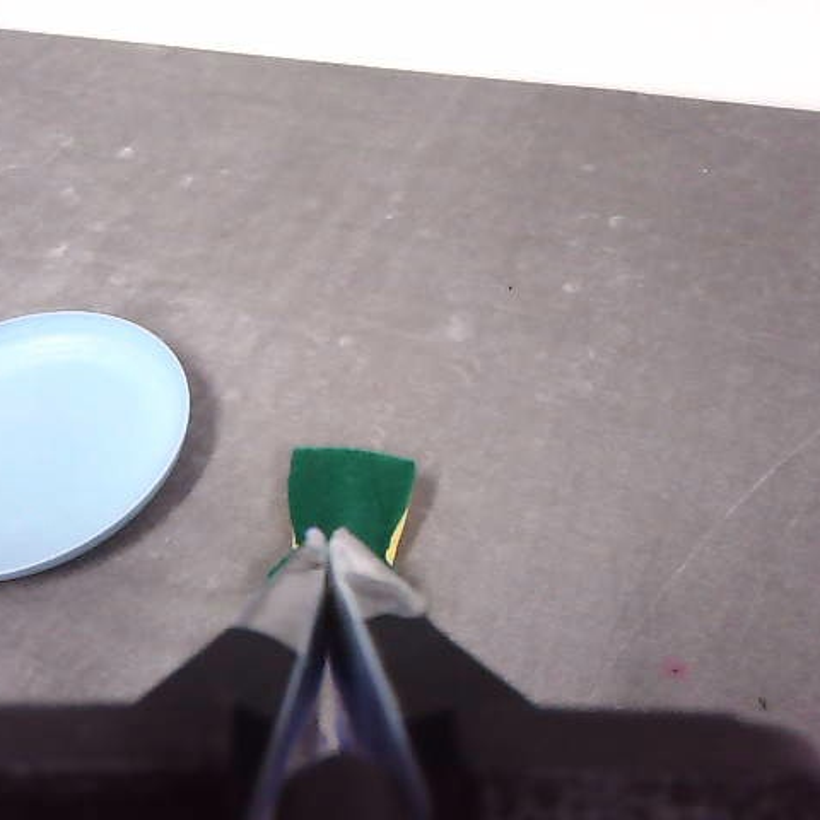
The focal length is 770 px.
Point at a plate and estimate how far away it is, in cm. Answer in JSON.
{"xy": [17, 441], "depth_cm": 47.1}
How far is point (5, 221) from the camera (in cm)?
64.2
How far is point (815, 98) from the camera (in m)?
0.65
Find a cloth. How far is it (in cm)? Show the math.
Pixel: (351, 492)
Opposite edges: (288, 487), (407, 512)
Apparent size = sqrt((407 - 288)^2 + (512 - 487)^2) = 122 px
True size ≈ 6.3 cm
Depth = focal length * true size / apparent size = 770 * 6.3 / 122 = 39.8 cm
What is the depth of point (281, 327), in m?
0.53
